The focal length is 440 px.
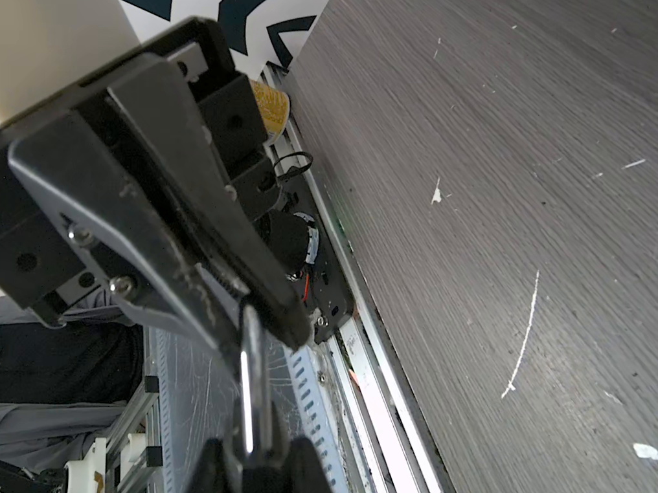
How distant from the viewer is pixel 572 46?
30.5cm

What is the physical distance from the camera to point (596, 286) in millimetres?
277

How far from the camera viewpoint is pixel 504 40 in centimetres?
34.4

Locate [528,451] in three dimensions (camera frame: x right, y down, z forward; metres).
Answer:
(0.113, 0.112, 0.292)

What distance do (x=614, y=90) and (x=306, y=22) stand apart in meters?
0.46

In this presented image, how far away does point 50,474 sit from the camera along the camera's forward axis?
2.717ft

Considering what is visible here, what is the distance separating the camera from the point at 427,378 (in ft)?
1.16

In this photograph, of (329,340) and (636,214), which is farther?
(329,340)

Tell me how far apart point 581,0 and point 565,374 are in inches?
8.71

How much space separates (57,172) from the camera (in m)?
0.09

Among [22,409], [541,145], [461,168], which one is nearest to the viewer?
[541,145]

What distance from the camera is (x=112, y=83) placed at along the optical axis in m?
0.11

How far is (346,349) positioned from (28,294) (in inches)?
12.75

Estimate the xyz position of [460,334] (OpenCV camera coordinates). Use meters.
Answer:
(0.089, 0.057, 0.336)

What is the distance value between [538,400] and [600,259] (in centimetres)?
8.5

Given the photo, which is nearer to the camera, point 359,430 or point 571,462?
point 571,462

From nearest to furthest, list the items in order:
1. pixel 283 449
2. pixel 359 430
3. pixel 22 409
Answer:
pixel 283 449, pixel 359 430, pixel 22 409

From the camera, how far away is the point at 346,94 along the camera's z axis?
486 millimetres

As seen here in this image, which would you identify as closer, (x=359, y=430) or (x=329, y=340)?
(x=359, y=430)

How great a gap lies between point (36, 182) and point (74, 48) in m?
0.04

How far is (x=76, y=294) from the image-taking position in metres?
0.14

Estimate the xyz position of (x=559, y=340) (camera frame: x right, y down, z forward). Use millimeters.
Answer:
(131, 50, 288)

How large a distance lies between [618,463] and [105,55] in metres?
0.30
